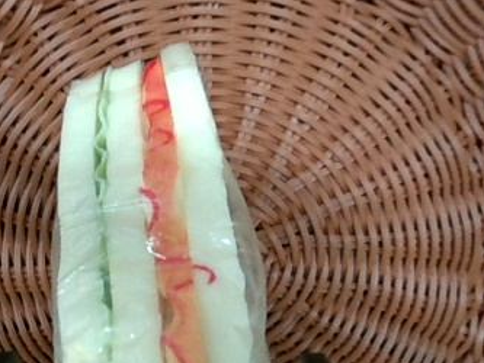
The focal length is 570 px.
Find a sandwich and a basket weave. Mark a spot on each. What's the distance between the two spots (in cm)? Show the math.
Sandwich: pixel (159, 315), depth ≈ 14.0 cm
Basket weave: pixel (433, 125), depth ≈ 21.5 cm
Gap in the image plane ≈ 11.4 cm
Depth gap = 21.5 − 14.0 = 7.5 cm
Total distance = √(gap in the image plane² + depth gap²) = √(11.4² + 7.5²) = 13.6 cm
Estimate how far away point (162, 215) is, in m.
0.15
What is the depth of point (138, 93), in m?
0.17
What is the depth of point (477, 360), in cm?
22.1
